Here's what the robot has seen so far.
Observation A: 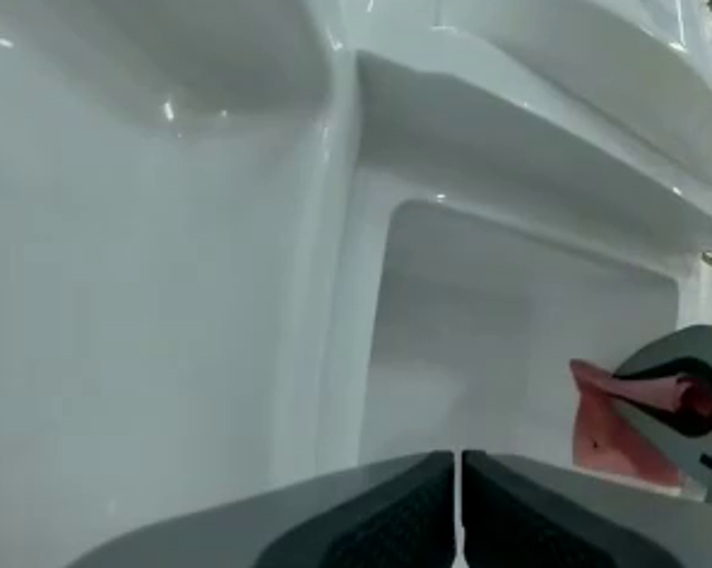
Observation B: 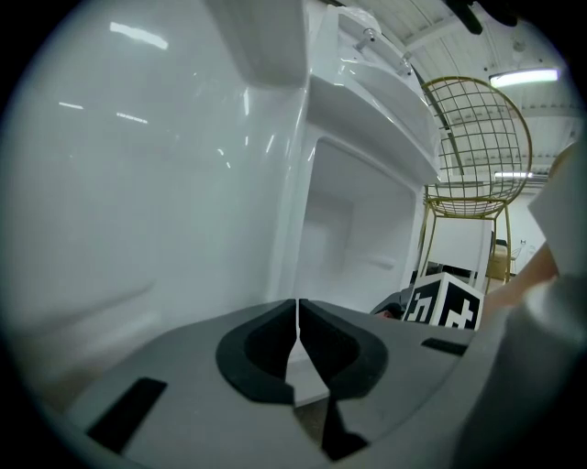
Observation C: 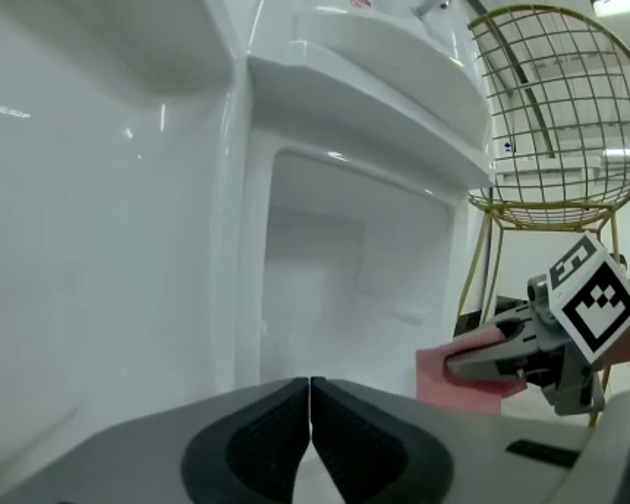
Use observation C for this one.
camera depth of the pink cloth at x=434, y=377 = 0.214 meters
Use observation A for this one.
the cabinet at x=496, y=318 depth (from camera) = 0.337 meters
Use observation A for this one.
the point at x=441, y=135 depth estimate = 0.142 meters
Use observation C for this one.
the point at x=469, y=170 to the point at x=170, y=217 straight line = 0.271 meters
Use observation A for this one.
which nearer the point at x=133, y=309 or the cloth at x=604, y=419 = The point at x=133, y=309
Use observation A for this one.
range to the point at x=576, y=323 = 0.289 meters
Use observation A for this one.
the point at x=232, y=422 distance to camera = 0.097 meters
